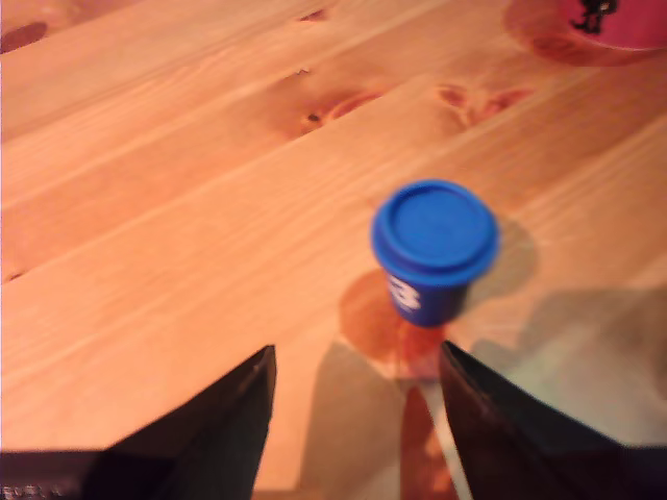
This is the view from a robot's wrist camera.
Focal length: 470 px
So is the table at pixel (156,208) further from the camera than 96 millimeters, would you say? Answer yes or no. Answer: yes
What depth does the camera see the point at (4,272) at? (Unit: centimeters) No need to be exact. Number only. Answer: 19
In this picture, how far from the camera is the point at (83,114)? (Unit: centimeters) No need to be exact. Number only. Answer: 25
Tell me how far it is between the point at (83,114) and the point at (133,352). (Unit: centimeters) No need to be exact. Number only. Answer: 15
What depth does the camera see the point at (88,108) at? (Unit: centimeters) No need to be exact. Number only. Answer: 25
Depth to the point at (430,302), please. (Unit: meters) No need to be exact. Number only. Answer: 0.14
